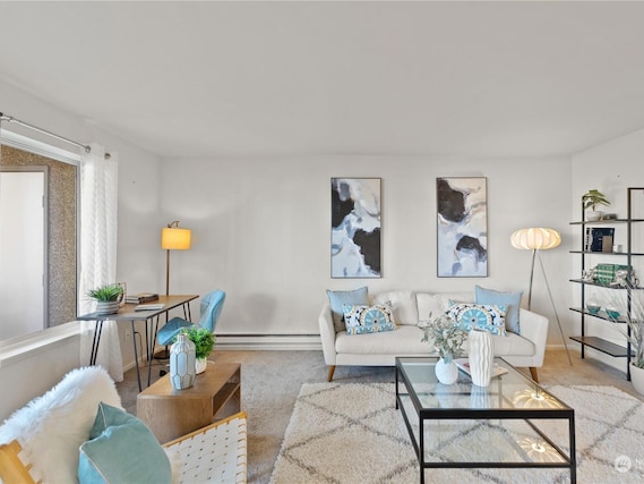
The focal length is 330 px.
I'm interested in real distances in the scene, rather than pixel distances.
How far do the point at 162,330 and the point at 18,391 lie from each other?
3.53 feet

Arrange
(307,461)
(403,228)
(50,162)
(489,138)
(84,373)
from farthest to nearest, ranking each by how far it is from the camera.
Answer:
1. (403,228)
2. (489,138)
3. (50,162)
4. (307,461)
5. (84,373)

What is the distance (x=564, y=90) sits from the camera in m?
2.28

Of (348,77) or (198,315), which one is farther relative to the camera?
(198,315)

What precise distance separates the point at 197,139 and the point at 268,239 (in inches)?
56.3

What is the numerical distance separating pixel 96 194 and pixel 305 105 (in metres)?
2.08

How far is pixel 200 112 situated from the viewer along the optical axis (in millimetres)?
2833

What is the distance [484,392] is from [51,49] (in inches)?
130

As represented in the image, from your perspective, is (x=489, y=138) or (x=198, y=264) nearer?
(x=489, y=138)

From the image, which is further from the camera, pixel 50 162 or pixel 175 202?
pixel 175 202

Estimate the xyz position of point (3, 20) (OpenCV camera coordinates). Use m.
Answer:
(-1.59, -1.11, 1.71)

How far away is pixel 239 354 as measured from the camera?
405cm

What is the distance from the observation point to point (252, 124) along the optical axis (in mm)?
3083

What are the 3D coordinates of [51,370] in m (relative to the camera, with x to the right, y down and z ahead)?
(-2.15, 1.02, 2.69)

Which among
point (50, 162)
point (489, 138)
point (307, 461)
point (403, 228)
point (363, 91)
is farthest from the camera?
point (403, 228)

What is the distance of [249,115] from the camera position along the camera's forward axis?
113 inches

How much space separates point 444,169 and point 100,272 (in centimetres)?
393

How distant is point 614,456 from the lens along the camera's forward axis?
1.95 m

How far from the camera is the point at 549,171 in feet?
13.1

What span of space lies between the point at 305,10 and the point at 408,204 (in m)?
2.90

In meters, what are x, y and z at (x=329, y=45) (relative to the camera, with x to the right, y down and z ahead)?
(0.05, -1.10, 1.83)

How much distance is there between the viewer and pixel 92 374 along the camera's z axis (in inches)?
53.1

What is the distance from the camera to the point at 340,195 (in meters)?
4.14
